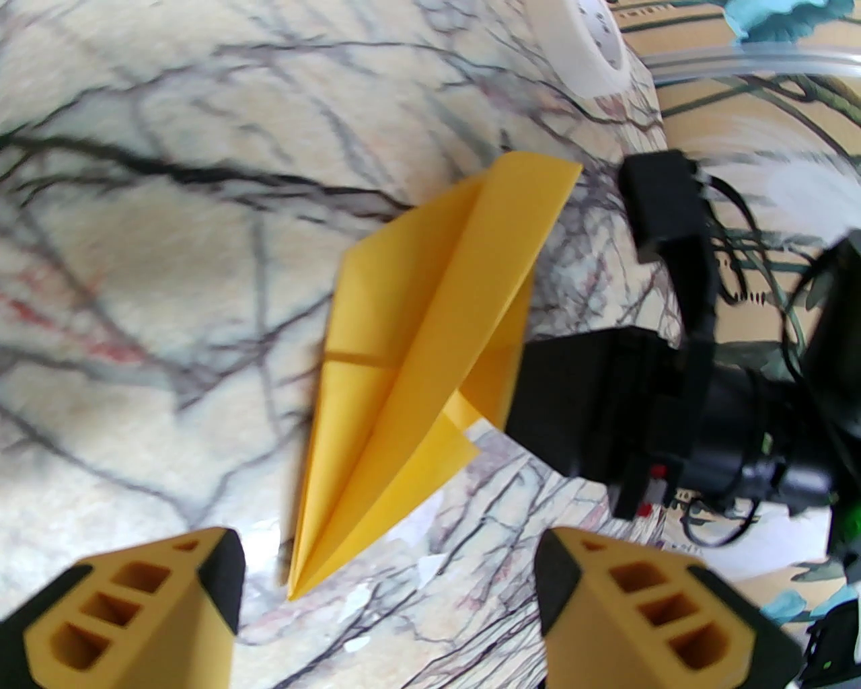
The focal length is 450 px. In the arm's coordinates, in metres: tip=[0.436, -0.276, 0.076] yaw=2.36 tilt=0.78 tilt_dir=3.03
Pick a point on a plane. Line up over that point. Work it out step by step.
Plane: pixel (418, 350)
Where the gripper would land: (246, 462)
Offset right in the image: about 0.064 m
Offset up in the image: about 0.037 m
Image right, in the arm's axes = (cos(yaw), sin(yaw)) = (cos(2.36), sin(2.36)) = (-0.710, 0.704)
Image up, in the arm's axes = (-sin(yaw), cos(yaw)) = (-0.704, -0.710)
Move = offset right * image right + offset up * image up = 0.064 * (-0.710, 0.704) + 0.037 * (-0.704, -0.710) = (-0.071, 0.019) m
Goal = tip + move = (0.436, -0.276) + (-0.071, 0.019) = (0.365, -0.257) m
Distance to move = sqrt((-0.071)^2 + 0.019^2) = 0.073 m
Lined up before the move (within 0.02 m)? 0.073 >= 0.02, so no
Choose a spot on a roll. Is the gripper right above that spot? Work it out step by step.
Roll: pixel (591, 46)
Where the gripper would land: (246, 462)
Offset right in the image: about 0.208 m
Offset up in the image: about 0.239 m
Image right, in the arm's axes = (cos(yaw), sin(yaw)) = (cos(2.36), sin(2.36)) = (-0.710, 0.704)
Image up, in the arm's axes = (-sin(yaw), cos(yaw)) = (-0.704, -0.710)
Move = offset right * image right + offset up * image up = 0.208 * (-0.710, 0.704) + 0.239 * (-0.704, -0.710) = (-0.316, -0.023) m
Goal = tip + move = (0.436, -0.276) + (-0.316, -0.023) = (0.120, -0.299) m
Distance to move = sqrt((-0.316)^2 + (-0.023)^2) = 0.317 m
Lined up (within 0.02 m)? 0.317 >= 0.02, so no
